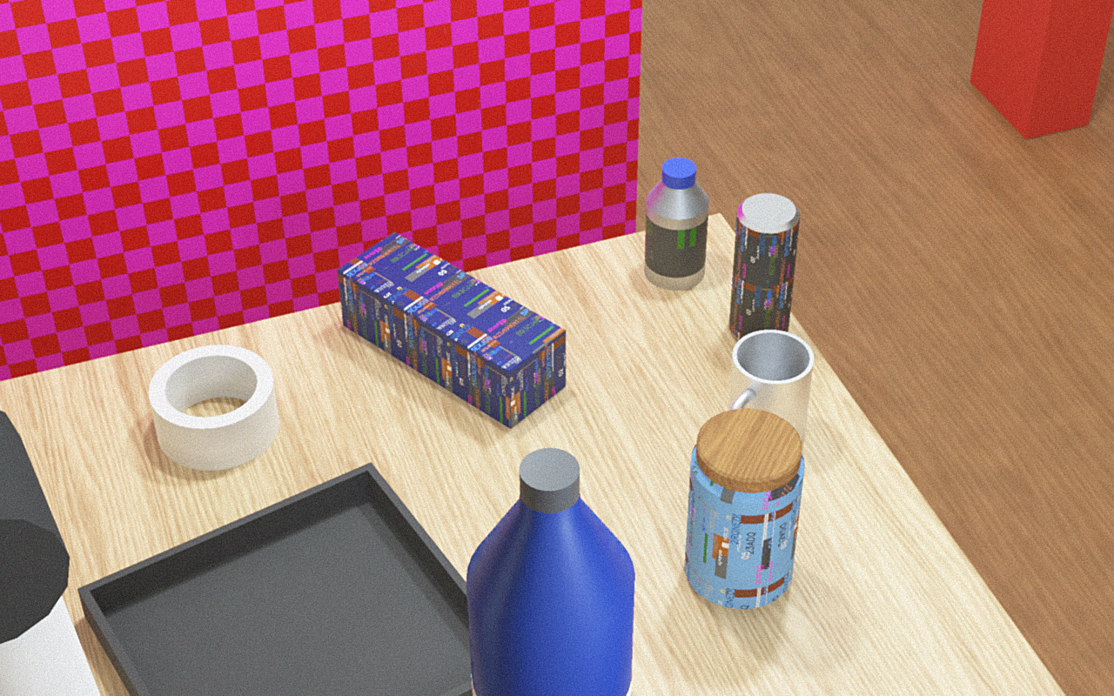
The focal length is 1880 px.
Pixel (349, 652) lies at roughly 4.6 ft from the camera.
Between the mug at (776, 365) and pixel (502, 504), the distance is 0.8 ft.
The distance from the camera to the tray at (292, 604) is 4.7 ft.
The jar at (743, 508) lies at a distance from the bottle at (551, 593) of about 1.4 ft.
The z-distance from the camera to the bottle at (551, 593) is 3.1 ft.
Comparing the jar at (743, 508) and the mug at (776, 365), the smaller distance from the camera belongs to the jar.
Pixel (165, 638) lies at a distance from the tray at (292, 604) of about 0.3 ft.
